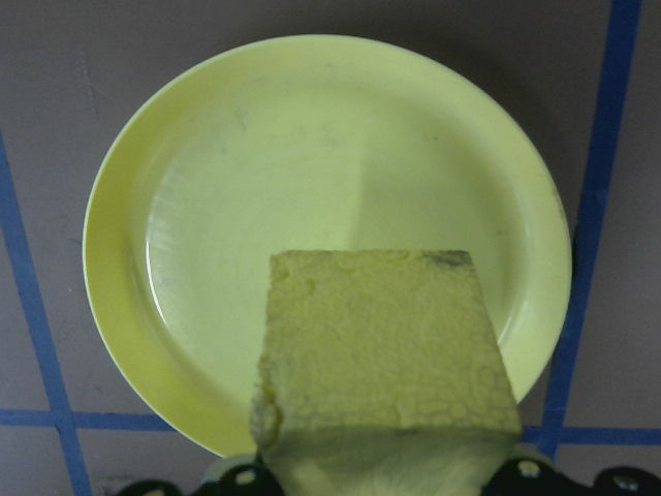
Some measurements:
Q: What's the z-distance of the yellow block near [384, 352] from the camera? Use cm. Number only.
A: 11.5
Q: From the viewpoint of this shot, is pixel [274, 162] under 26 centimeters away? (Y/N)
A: Y
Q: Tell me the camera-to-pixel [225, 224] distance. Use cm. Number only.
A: 19.3
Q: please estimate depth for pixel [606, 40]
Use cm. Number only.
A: 16.5
